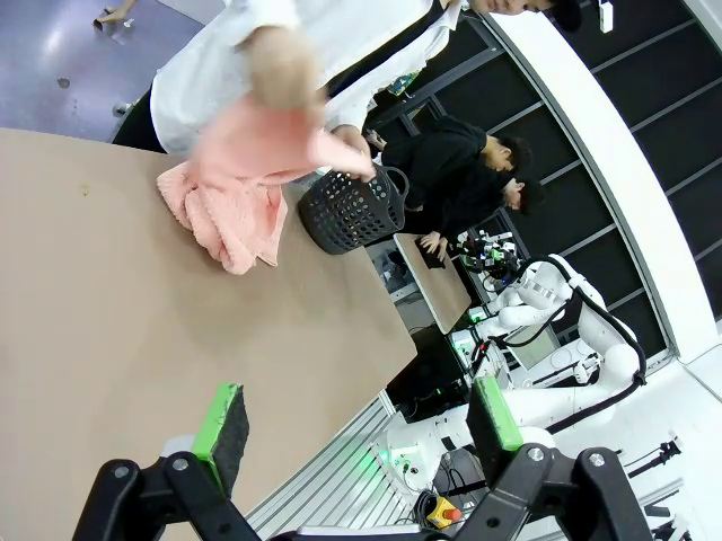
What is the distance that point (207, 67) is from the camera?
638mm

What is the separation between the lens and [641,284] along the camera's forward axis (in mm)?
4103

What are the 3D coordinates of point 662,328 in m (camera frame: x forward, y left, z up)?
(3.927, -3.625, -0.613)

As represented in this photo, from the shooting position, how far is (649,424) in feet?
10.60

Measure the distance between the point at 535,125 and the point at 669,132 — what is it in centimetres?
165.7

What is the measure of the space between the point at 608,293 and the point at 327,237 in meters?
4.51

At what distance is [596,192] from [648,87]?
4.771ft

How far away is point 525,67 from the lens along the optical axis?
4.11 meters

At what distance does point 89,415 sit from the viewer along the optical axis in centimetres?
35.6

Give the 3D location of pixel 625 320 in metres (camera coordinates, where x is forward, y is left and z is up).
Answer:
(4.220, -3.221, -0.525)

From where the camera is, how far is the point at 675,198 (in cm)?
354.9

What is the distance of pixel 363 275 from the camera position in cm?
120.2

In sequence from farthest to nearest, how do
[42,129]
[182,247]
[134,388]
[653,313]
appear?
[653,313] → [42,129] → [182,247] → [134,388]

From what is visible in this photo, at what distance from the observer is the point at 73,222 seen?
1.445 feet

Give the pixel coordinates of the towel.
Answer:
(241,179)

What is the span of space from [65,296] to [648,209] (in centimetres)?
493.8

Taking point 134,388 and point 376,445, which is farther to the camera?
point 376,445

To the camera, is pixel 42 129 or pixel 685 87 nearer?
pixel 42 129
